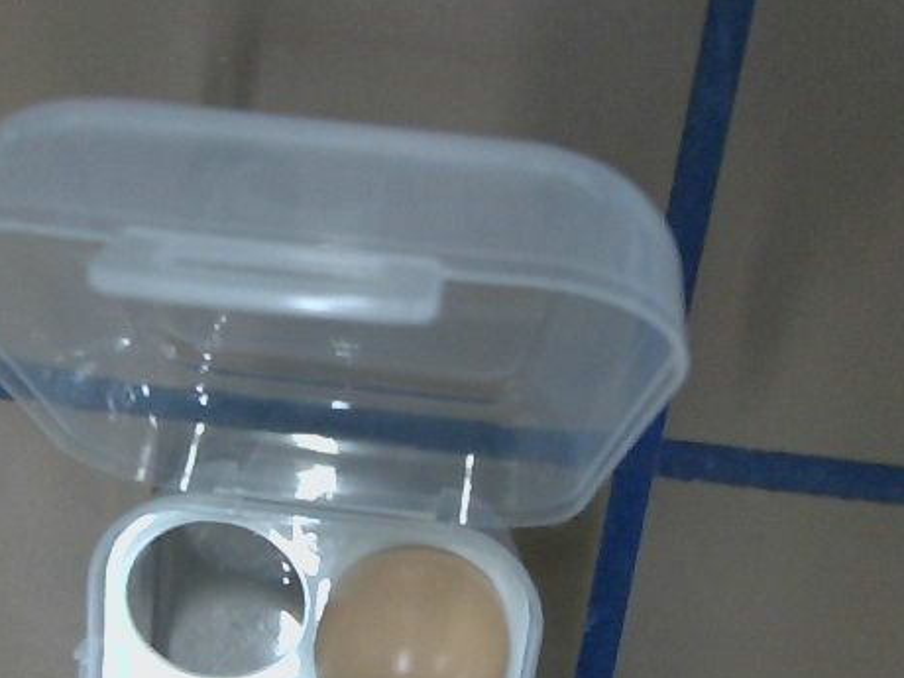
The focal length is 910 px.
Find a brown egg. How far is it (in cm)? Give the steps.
Location: (413, 645)
Edge pixels: (315, 651), (508, 651)
Size in pixels = 508 - 315 = 193 px
True size ≈ 4.0 cm
Depth = focal length × true size / size in pixels = 910 × 4.0 / 193 = 18.9 cm
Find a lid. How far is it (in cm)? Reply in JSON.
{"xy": [325, 360], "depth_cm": 21.8}
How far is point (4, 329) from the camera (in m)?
0.221
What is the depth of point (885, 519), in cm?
22.5
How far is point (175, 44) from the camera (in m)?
0.202
